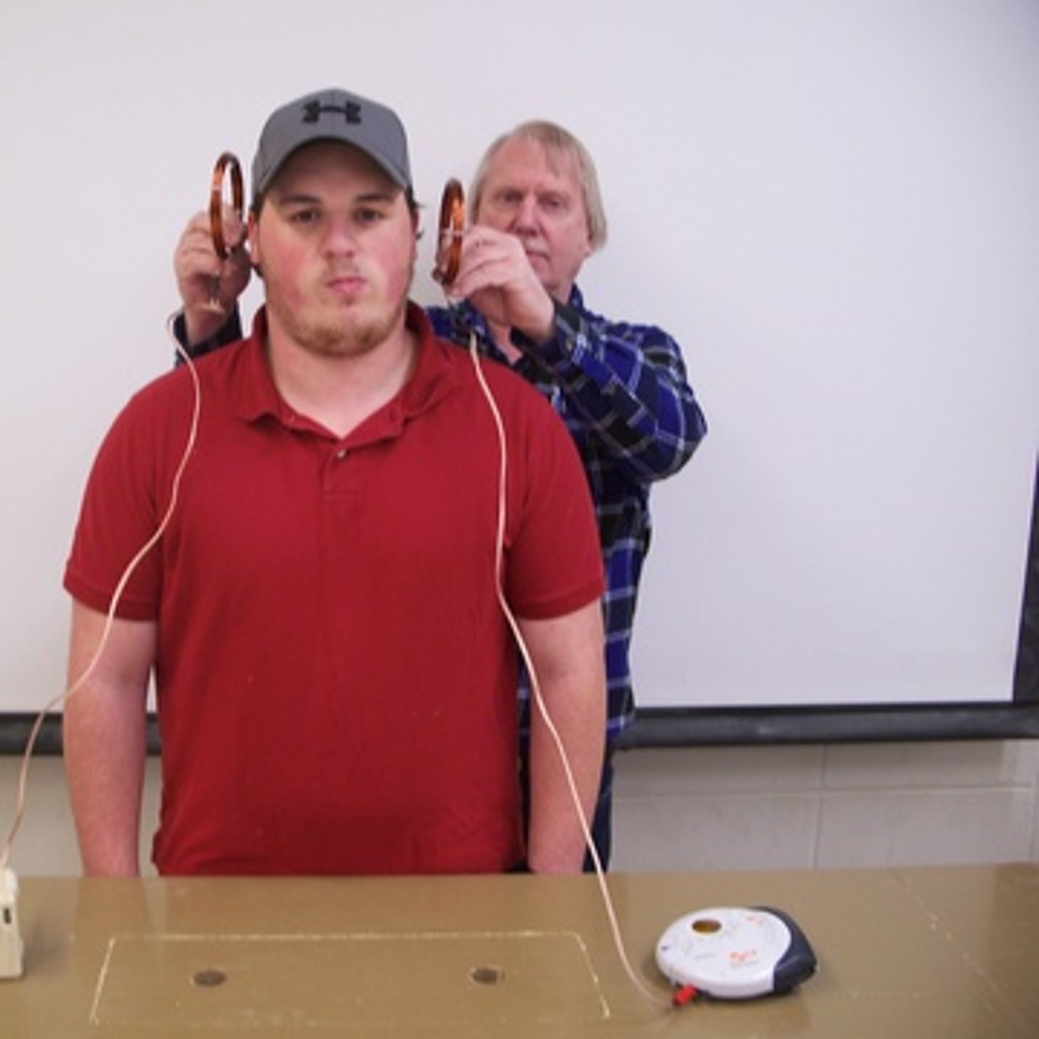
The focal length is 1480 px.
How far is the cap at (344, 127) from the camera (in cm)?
155.0
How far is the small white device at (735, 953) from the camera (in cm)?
133.6
